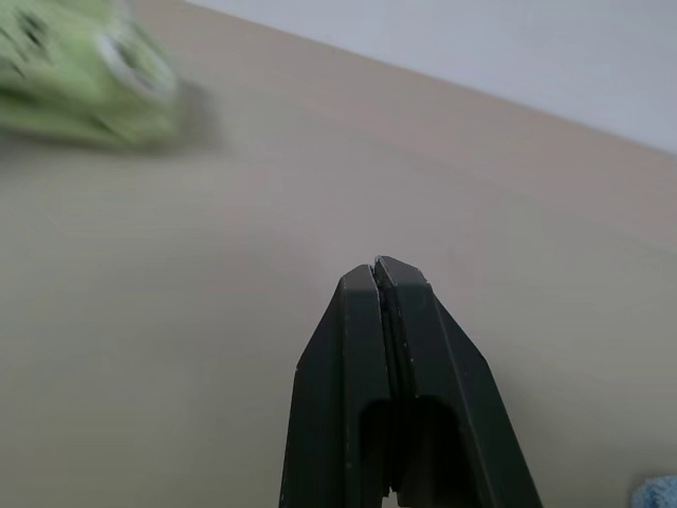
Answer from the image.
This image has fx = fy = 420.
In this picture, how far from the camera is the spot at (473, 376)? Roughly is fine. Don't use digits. Six centimetres
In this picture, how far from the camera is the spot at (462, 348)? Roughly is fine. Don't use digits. Seven centimetres
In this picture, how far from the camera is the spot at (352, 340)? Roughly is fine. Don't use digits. Seven centimetres
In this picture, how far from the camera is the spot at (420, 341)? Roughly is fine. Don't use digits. Six centimetres
